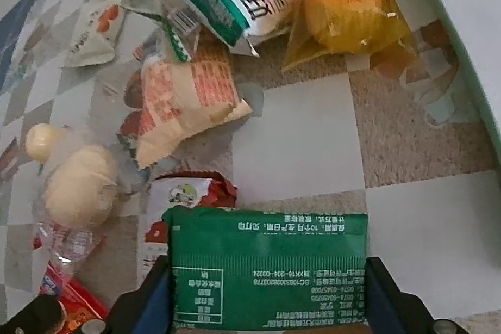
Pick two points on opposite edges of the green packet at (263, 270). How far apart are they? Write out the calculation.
Actual span: about 4.0 cm
Edges: (261, 330), (265, 212)
Span in the image = sqrt((265 - 261)^2 + (330 - 212)^2) = 118 px
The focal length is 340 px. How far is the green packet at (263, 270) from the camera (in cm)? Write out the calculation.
Depth = focal length * actual span / span in the image = 340 * 4.0 / 118 = 11.5 cm
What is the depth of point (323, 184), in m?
0.153
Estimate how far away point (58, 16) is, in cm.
33.5
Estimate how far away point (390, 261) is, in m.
0.133
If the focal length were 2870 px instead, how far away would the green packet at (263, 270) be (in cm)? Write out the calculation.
Depth = focal length * actual span / span in the image = 2870 * 4.0 / 118 = 97.3 cm
